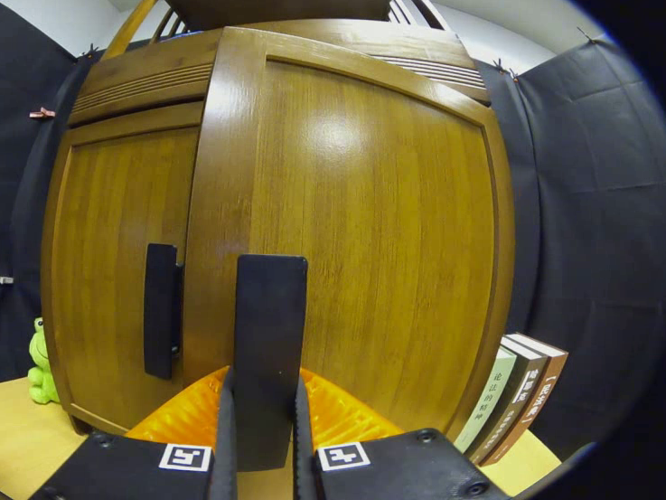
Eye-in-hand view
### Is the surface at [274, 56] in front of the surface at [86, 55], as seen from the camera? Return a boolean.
True

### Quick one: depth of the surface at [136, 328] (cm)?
The depth is 24.5 centimetres.

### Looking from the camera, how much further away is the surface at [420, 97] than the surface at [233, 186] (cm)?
Estimated 5.9 centimetres.

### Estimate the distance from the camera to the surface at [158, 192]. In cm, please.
The depth is 25.2 centimetres.

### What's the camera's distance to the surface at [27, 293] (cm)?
Around 52.9 centimetres.

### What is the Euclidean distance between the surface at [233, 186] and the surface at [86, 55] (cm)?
~149.4 centimetres

